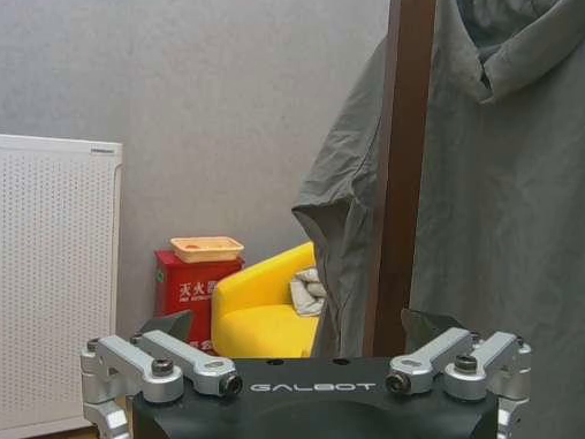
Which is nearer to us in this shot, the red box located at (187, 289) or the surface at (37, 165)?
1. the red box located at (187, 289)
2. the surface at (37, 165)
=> 2
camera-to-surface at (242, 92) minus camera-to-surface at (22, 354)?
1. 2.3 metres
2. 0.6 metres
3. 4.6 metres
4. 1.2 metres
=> 2
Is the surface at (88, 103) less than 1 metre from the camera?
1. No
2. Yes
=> 1
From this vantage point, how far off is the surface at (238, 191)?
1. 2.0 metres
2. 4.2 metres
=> 1
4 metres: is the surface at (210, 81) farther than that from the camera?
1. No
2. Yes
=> 1
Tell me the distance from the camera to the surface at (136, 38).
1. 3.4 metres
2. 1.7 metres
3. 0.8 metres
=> 2
